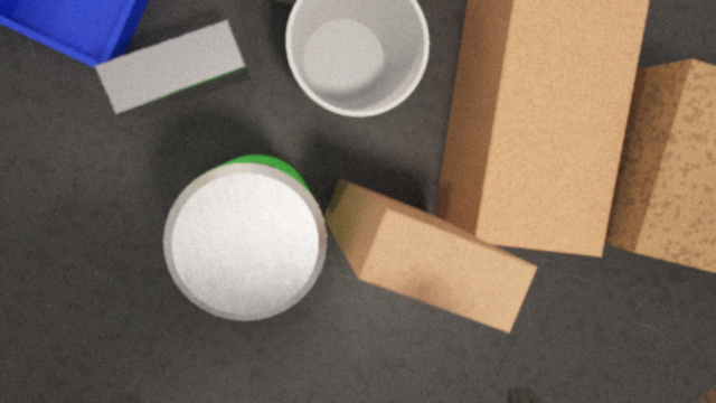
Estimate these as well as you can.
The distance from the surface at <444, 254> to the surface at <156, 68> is 17.5 centimeters.
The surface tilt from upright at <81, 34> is 90 degrees.
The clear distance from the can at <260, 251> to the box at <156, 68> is 4.2 centimeters.
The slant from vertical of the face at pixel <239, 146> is 90 degrees.
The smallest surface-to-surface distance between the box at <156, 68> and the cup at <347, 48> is 2.2 centimeters.
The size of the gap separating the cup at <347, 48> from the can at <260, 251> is 3.7 centimeters.
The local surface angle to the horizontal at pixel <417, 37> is 86 degrees.
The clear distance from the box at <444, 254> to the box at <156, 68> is 8.2 centimeters.
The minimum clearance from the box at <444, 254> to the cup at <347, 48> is 3.7 centimeters.
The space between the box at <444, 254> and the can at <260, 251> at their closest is 0.9 centimeters.
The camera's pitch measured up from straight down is 11 degrees.
